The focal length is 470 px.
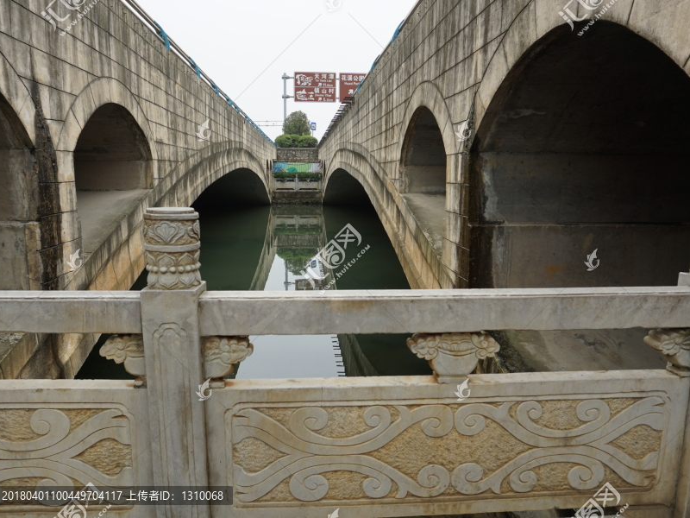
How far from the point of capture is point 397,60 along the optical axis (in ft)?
28.5

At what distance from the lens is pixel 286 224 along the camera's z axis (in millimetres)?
21086

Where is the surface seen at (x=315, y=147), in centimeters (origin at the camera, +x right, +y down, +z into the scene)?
(-232, -866, 3624)

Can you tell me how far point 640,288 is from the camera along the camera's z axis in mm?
2439

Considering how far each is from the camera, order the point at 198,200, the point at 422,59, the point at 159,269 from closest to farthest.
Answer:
the point at 159,269 < the point at 422,59 < the point at 198,200

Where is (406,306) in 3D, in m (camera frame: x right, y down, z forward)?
(0.30, 0.23, 2.29)

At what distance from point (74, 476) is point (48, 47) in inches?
177

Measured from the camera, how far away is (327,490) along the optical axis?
95.8 inches

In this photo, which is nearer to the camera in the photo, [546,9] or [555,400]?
[555,400]

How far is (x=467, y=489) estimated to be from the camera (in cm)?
248

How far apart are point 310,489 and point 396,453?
48cm

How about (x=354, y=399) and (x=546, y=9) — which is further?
(x=546, y=9)

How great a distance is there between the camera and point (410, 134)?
786cm

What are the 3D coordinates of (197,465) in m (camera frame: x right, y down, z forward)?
(-0.74, 1.04, 2.33)

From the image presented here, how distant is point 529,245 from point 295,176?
918 inches

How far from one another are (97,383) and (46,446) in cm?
42

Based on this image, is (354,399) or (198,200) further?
(198,200)

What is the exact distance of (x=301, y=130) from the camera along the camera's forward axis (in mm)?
42732

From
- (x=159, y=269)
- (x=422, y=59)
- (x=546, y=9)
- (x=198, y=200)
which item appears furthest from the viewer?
(x=198, y=200)

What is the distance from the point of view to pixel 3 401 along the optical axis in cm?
225

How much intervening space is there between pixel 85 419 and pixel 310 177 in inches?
1020

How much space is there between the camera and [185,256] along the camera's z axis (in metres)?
2.17

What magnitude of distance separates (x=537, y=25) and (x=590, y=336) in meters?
3.11
